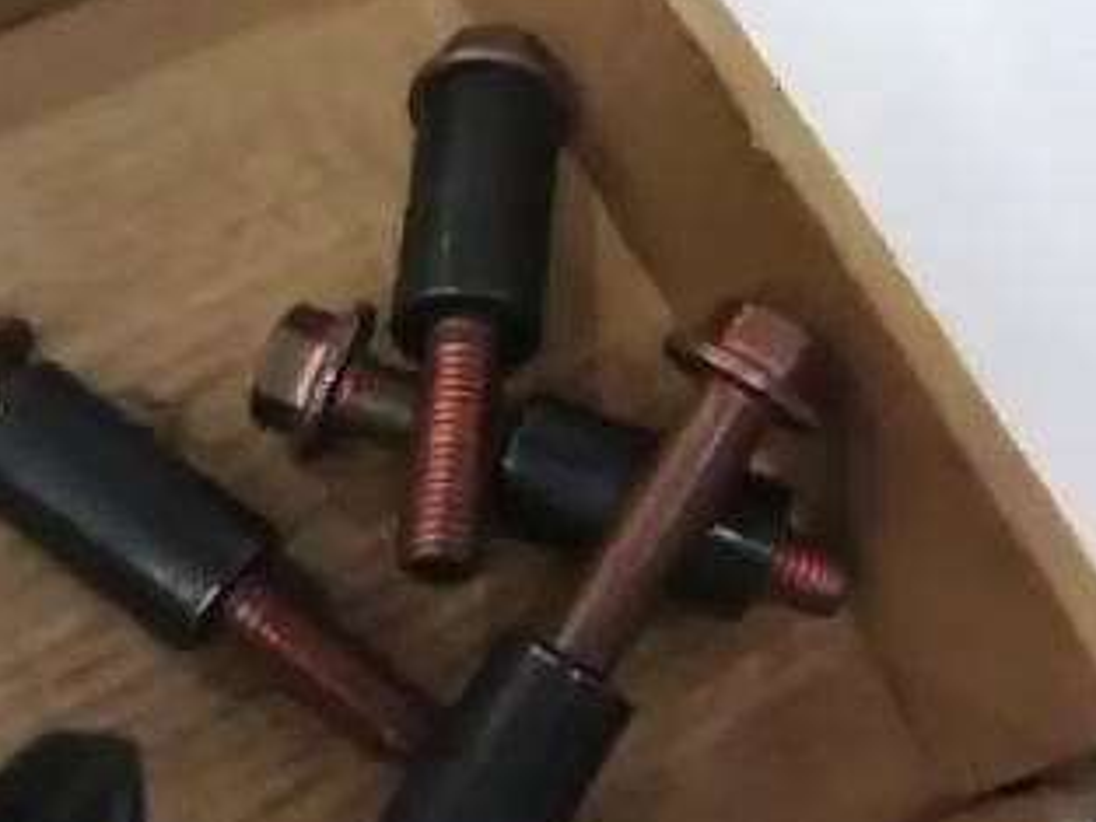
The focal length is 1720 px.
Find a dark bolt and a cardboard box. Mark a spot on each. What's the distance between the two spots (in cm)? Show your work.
Dark bolt: at (47, 449), depth ≈ 18.7 cm
Cardboard box: at (47, 26), depth ≈ 21.9 cm
Offset across the image ≈ 5.4 cm
Depth offset = 21.9 - 18.7 = 3.2 cm
Straight-line distance = √(offset across the image² + depth offset²) = √(5.4² + 3.2²) = 6.3 cm
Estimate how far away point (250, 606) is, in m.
0.19
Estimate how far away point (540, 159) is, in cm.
20.5
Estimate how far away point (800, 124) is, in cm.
19.0
